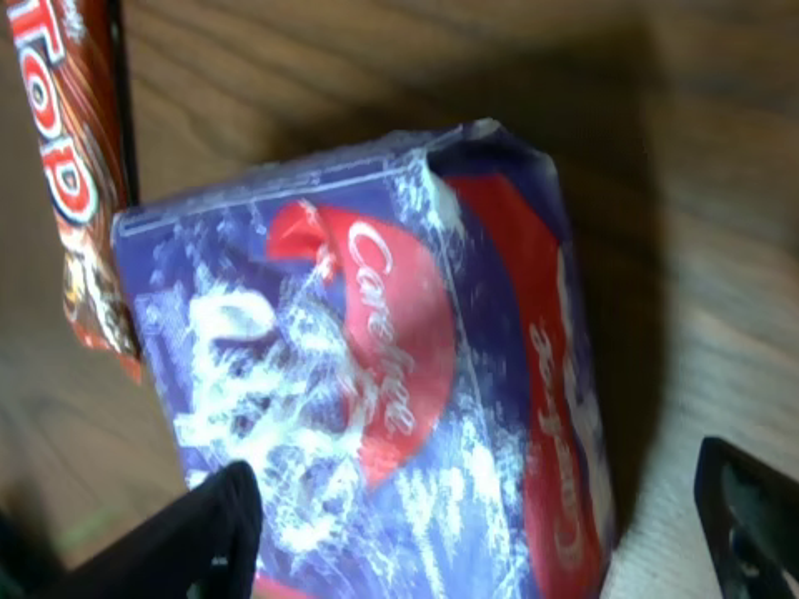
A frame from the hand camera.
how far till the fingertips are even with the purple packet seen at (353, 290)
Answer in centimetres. 2.1 cm
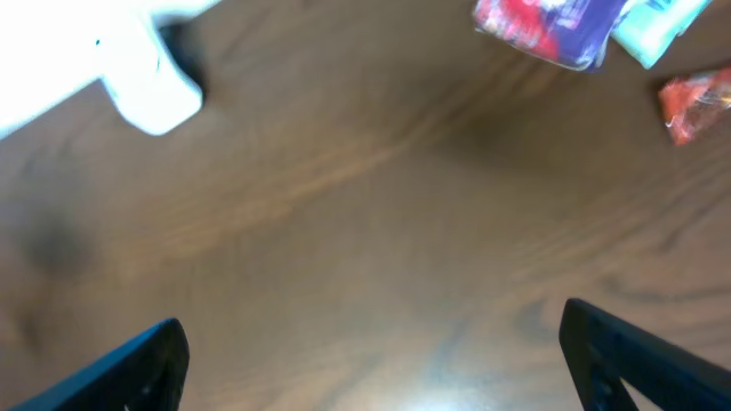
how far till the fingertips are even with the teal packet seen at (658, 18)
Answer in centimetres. 28.5 cm
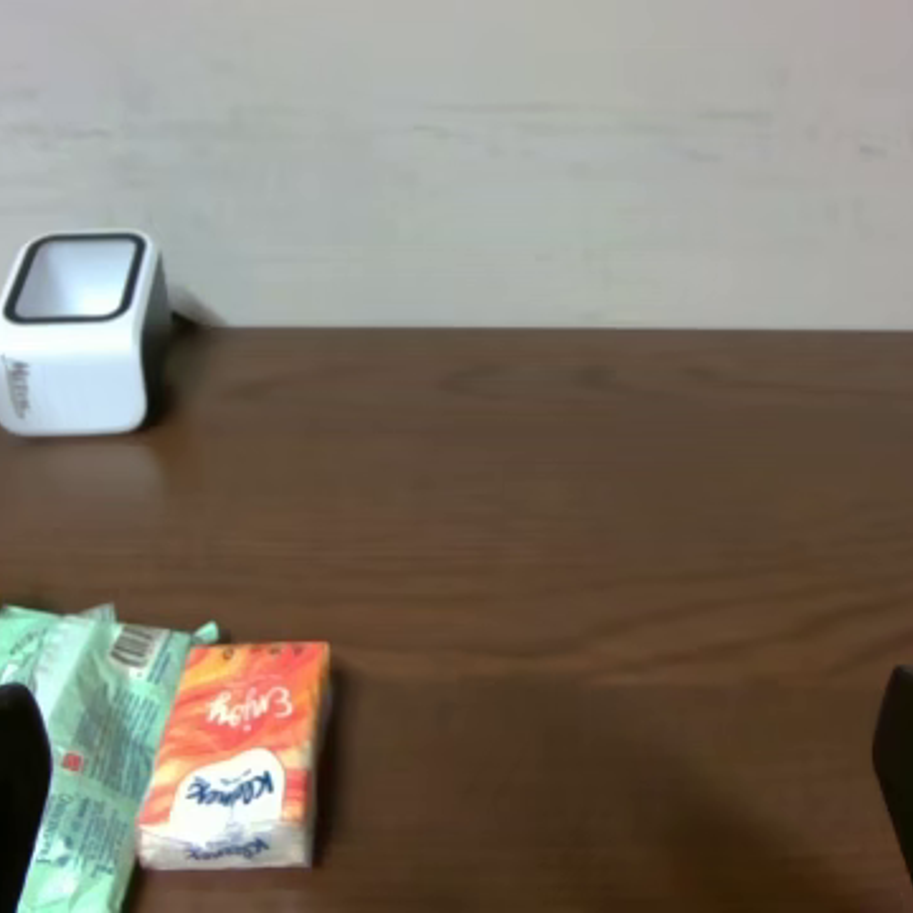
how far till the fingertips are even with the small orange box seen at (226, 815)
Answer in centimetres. 10.2 cm
